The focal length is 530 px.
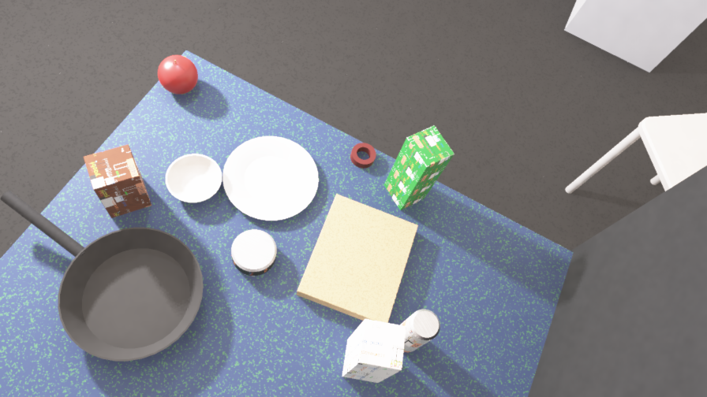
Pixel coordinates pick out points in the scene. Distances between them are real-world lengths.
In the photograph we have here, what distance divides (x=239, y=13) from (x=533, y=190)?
1334 mm

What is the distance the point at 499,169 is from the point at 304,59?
2.828 feet

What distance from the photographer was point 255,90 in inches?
47.62

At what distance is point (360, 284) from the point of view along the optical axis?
1.027 metres

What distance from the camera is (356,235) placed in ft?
3.506

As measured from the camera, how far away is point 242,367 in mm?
957

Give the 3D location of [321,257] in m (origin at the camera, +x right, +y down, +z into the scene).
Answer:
(-0.062, 0.114, 1.037)

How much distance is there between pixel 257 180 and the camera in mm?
1112

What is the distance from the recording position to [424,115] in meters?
2.066

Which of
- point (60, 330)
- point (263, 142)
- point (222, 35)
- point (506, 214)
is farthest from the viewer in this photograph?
point (222, 35)

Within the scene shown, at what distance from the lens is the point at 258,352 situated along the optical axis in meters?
0.972

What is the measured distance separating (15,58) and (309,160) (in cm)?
138.4

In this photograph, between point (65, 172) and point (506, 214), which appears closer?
point (65, 172)

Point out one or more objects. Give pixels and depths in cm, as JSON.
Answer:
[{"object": "can", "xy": [253, 252], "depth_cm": 101.3}, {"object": "box", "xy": [117, 180], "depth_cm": 93.0}]

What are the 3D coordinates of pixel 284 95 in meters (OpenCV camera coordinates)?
(-0.258, -0.385, 1.999)

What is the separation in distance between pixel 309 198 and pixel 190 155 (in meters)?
0.255

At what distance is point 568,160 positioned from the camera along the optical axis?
208.9cm

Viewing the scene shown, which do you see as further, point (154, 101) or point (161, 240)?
point (154, 101)
